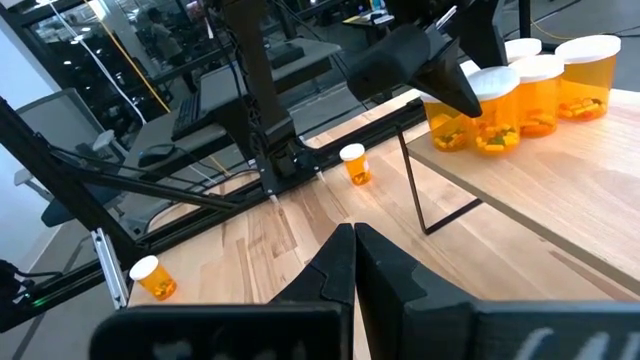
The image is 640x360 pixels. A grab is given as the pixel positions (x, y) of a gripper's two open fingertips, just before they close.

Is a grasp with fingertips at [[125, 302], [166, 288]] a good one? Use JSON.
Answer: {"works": false, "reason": "misses"}

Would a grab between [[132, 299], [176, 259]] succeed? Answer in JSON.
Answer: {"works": true}

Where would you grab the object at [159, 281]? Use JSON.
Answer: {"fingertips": [[136, 293], [170, 263]]}

